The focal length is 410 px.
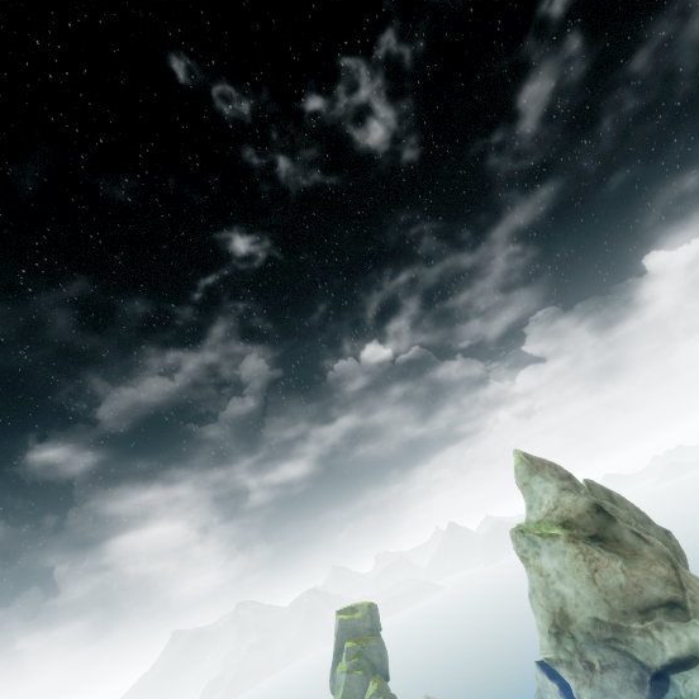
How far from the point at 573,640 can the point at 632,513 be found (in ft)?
59.9

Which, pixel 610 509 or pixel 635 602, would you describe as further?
pixel 610 509

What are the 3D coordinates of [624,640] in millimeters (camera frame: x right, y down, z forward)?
(21538, 23006, 29817)

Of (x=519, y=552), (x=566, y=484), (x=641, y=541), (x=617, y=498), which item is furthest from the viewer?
(x=617, y=498)

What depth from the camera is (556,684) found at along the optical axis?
1718 inches

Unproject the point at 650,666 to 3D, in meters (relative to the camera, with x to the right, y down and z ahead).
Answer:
(22.69, 24.20, 28.61)

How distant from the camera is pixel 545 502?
37.8 m

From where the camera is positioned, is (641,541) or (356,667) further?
(356,667)

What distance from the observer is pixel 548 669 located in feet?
151

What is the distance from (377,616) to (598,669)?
3720cm

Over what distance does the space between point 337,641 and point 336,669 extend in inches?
140

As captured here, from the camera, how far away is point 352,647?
187ft

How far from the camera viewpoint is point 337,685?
2179 inches

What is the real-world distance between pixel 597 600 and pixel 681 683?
21.7 feet

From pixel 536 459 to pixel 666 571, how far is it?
14.1m

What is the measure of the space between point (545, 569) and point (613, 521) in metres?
7.41

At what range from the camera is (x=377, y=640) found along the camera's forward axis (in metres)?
57.1

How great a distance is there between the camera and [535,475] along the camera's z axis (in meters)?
40.3

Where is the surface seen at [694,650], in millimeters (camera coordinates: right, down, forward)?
(24698, 21784, 27099)

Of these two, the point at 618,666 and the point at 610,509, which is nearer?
the point at 618,666

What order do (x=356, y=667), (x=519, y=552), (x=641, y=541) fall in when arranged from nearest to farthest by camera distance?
(x=641, y=541) < (x=519, y=552) < (x=356, y=667)

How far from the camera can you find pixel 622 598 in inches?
1206

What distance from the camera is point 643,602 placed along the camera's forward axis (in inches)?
1182
